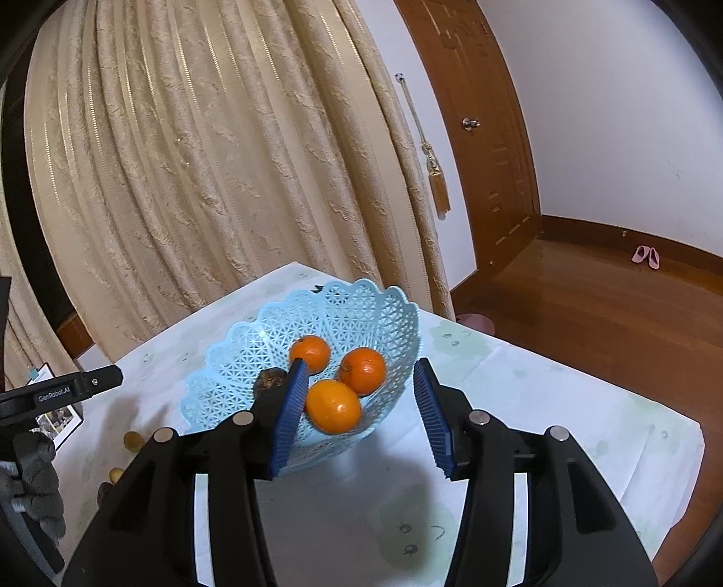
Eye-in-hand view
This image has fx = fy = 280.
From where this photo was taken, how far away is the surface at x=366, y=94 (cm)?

Somewhere near 73.1 centimetres.

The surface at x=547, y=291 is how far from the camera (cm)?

Estimated at 136.8 centimetres.

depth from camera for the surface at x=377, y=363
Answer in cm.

20.4 centimetres from the camera.

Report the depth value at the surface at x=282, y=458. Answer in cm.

It's about 7.2 centimetres away.

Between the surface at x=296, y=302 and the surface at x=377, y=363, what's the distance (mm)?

136 millimetres

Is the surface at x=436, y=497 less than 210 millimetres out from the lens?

yes

